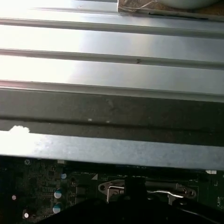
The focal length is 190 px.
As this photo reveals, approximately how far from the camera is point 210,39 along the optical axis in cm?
22.4

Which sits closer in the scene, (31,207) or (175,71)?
(31,207)

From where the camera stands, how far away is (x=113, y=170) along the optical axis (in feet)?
0.640

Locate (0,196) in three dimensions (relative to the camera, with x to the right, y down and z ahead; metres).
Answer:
(-0.115, 0.087, 0.194)

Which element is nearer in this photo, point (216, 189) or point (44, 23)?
point (216, 189)

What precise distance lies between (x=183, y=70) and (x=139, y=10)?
0.300 feet

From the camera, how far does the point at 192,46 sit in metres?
0.225

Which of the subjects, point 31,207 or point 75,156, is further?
point 31,207

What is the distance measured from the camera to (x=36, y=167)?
0.201 metres

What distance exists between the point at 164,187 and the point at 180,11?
206mm

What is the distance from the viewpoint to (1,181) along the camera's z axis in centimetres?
19.8

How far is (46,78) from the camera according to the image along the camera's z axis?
23.0cm

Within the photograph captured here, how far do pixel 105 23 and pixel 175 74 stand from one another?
0.109 m

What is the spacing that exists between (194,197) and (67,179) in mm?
135

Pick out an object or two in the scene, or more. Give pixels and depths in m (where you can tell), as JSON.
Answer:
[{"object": "case wall", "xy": [123, 154], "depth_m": 0.052}, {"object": "lever", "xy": [175, 195]}, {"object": "table", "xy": [123, 46], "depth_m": 0.230}]

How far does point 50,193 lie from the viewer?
7.78 inches

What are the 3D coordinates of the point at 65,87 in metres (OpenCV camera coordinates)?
(-0.057, -0.030, 0.229)

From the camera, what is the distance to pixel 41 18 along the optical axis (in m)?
0.240
